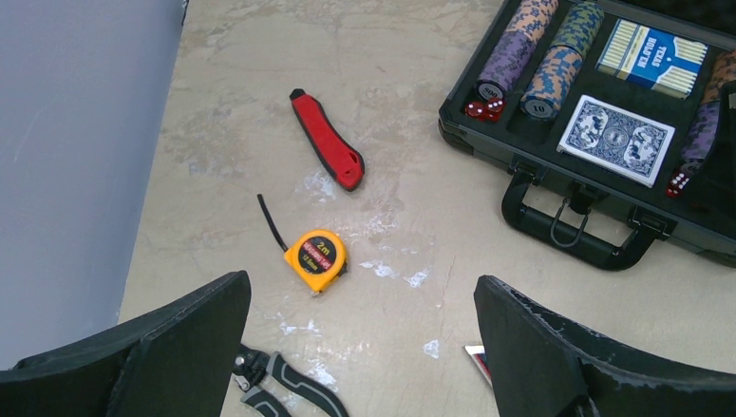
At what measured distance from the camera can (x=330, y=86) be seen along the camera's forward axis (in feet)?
1.703

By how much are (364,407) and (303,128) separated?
31.0 centimetres

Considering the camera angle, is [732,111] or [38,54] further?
[38,54]

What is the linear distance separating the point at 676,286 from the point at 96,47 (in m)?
0.661

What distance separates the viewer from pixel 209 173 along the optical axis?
1.635 feet

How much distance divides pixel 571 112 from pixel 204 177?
1.360 feet

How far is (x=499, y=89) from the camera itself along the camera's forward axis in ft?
1.368

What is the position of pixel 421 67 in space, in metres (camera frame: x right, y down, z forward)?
(0.067, -0.175, 0.511)

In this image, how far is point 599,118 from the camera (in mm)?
391

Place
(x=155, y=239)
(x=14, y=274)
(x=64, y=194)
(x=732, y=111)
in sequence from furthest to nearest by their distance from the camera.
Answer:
1. (x=155, y=239)
2. (x=64, y=194)
3. (x=14, y=274)
4. (x=732, y=111)

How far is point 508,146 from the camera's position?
401 mm

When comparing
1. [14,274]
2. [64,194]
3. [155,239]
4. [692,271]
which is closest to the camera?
[14,274]

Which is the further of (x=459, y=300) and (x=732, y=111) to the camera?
(x=459, y=300)

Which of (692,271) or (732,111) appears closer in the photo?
(732,111)

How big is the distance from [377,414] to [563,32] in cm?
43.0

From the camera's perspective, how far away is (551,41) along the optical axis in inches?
17.21

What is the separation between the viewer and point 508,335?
0.108 m

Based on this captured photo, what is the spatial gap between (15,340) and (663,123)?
0.626 metres

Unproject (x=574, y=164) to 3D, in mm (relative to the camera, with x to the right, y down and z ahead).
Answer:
(198, -42, 385)

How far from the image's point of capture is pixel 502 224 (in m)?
0.428

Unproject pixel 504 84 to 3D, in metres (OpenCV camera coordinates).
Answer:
(0.139, -0.126, 0.412)

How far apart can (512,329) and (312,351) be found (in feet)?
1.106

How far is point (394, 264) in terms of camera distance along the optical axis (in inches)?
16.90
